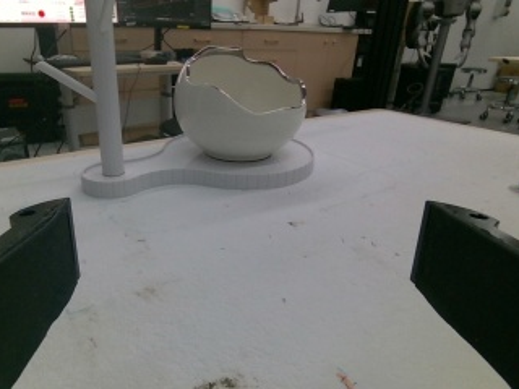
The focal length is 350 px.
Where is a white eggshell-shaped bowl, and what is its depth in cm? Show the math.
Pixel: (260, 123)
Opposite edges: (179, 79), (292, 135)
Apparent span = sqrt((292 - 179)^2 + (135 - 79)^2) = 126 px
Real span: about 12.2 cm
Distance = focal length * real span / apparent span = 350 * 12.2 / 126 = 33.9 cm
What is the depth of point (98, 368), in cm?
15.4
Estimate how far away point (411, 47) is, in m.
3.389
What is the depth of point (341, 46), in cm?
321.8
